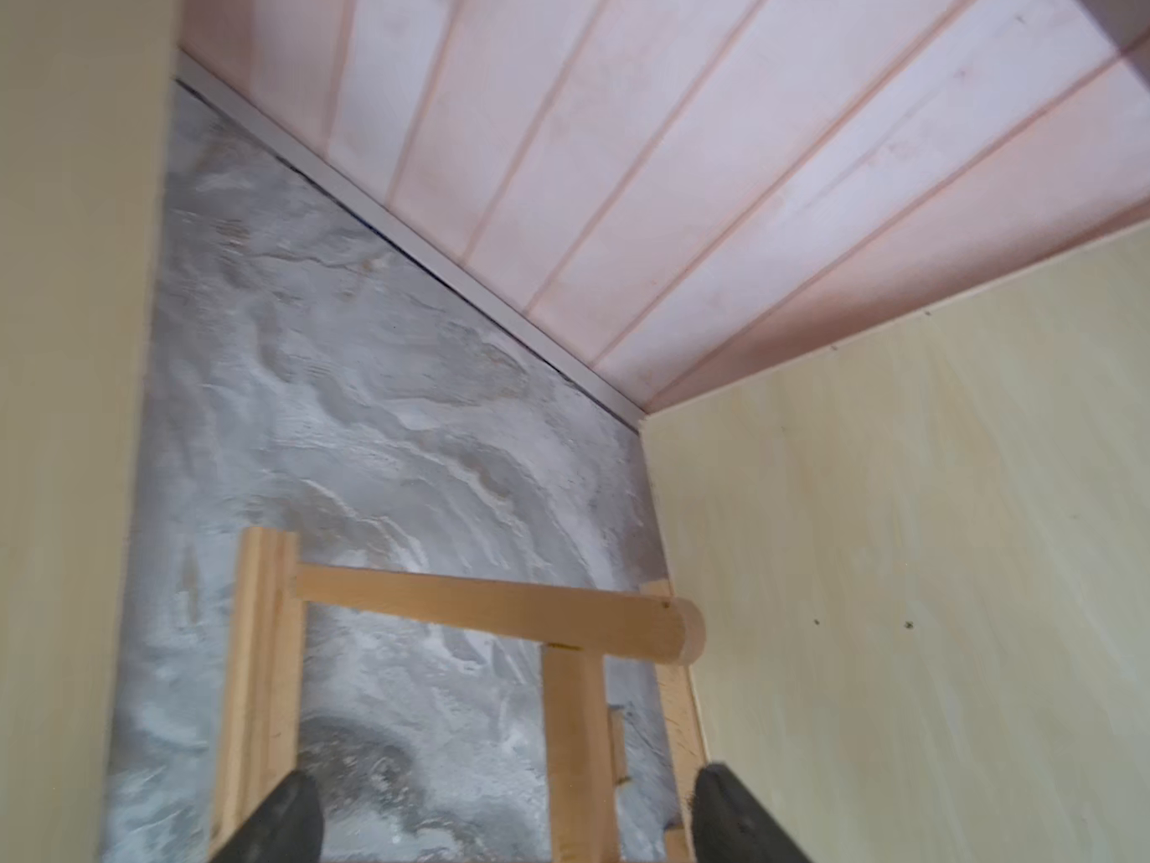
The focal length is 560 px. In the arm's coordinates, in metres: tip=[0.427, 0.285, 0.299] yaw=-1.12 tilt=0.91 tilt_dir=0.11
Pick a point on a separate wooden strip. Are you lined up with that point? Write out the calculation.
Separate wooden strip: at (620, 624)
Going straight down, the gripper lands at: (322, 739)
Gap right in the picture ≈ 0.060 m
Gap up in the picture ≈ 0.039 m
Picture right, in the arm's axes = (cos(yaw), sin(yaw)) = (cos(-1.12), sin(-1.12)) = (0.436, -0.900)
Picture up, in the arm's axes = (-sin(yaw), cos(yaw)) = (0.900, 0.436)
Move = gap right × picture right + gap up × picture up = 0.060 × (0.436, -0.900) + 0.039 × (0.900, 0.436) = (0.061, -0.037) m
New position = tip + move = (0.427, 0.285) + (0.061, -0.037) = (0.488, 0.248) m
Distance to move = √(0.061² + (-0.037)²) = 0.071 m
Lined up (within 0.02 m)? 0.071 ≥ 0.02, so no
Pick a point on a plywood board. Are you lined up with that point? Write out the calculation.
Plywood board: at (1005, 523)
Going straight down, the gripper lands at: (322, 739)
Gap right in the picture ≈ 0.309 m
Gap up in the picture ≈ 0.105 m
Picture right, in the arm's axes = (cos(yaw), sin(yaw)) = (cos(-1.12), sin(-1.12)) = (0.436, -0.900)
Picture up, in the arm's axes = (-sin(yaw), cos(yaw)) = (0.900, 0.436)
Move = gap right × picture right + gap up × picture up = 0.309 × (0.436, -0.900) + 0.105 × (0.900, 0.436) = (0.229, -0.232) m
New position = tip + move = (0.427, 0.285) + (0.229, -0.232) = (0.656, 0.053) m
Distance to move = √(0.229² + (-0.232)²) = 0.326 m
Lined up (within 0.02 m)? 0.326 ≥ 0.02, so no
